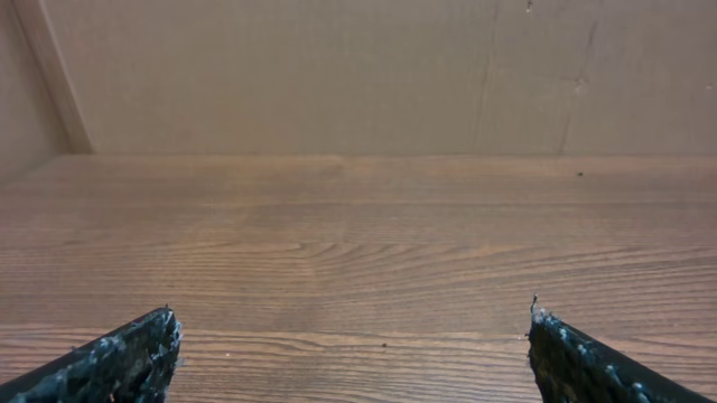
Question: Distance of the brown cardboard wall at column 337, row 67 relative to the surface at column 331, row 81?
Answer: approximately 23 mm

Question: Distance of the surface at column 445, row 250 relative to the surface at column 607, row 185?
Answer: approximately 301 mm

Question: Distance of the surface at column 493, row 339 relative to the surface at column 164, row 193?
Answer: approximately 462 mm

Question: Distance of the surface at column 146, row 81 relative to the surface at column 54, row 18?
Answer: approximately 148 mm

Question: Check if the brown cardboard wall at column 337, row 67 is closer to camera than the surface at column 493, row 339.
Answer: nope

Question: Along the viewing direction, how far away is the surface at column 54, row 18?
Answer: approximately 548 mm

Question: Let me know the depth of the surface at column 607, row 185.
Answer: approximately 517 mm

